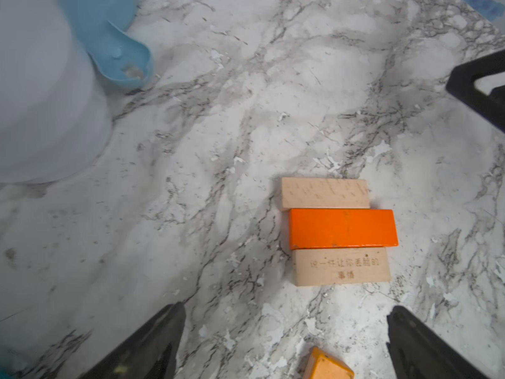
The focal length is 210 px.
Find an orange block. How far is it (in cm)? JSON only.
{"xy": [320, 228], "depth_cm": 17.0}
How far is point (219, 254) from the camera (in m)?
0.166
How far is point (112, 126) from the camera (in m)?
0.180
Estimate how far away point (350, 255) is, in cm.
16.7
